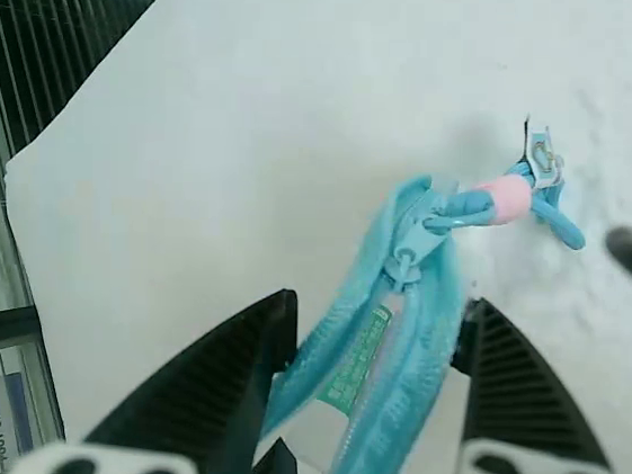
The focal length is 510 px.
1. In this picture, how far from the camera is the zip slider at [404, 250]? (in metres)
0.145 m.
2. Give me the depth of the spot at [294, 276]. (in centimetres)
37.9 cm.
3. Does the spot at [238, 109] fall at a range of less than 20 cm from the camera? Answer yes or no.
No.
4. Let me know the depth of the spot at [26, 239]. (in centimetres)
62.9 cm.
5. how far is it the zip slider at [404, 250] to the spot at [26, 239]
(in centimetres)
61.4 cm.
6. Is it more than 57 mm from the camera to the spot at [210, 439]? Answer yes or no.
Yes.
